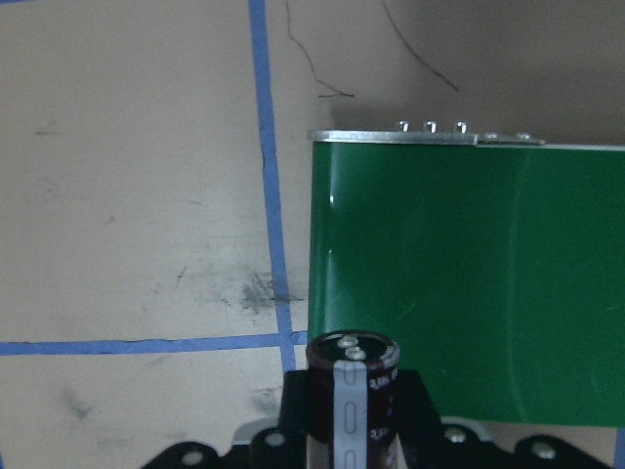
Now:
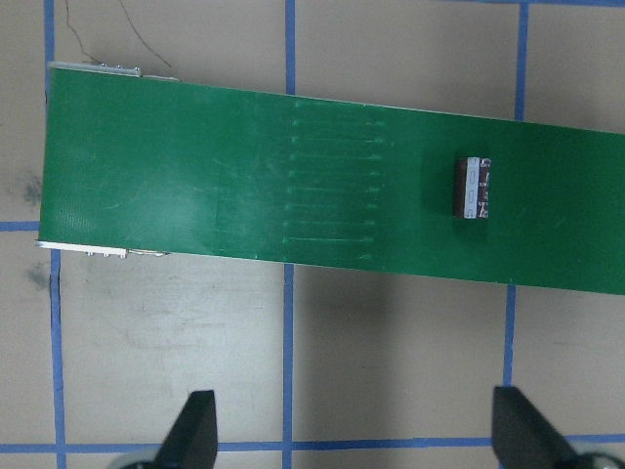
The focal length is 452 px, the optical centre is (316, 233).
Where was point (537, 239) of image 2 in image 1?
out of view
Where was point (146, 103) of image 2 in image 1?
[492, 191]
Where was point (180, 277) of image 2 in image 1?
hidden
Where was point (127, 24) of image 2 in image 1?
[386, 26]
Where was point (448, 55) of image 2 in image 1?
out of view
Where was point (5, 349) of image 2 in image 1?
out of view
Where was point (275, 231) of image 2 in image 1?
out of view
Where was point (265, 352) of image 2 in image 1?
out of view
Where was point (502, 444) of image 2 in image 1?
on the gripper
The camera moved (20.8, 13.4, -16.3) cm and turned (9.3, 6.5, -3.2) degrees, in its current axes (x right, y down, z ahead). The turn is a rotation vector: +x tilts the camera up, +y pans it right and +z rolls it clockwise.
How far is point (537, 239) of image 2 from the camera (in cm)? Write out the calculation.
In image 1: out of view, so can't triangulate
Estimated depth ≈ 42.1 cm
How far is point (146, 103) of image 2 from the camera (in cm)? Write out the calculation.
In image 1: (492, 191)
Lens distortion: small
With the camera's turn undone = (492, 191) rotated by (-9.3, -6.5, 3.2) degrees = (435, 273)
Parallax in x = 435 - 146 = 289 px
Pixels from centre = 435 - 316 = 119 px
Depth = (focal length × move right - pixels from centre × move ahead) / parallax = (452 × 20.8 - 119 × (-16.3)) / 289 = (9401.6 - (-1939.7)) / 289 = 11341.3 / 289 = 39.2 cm
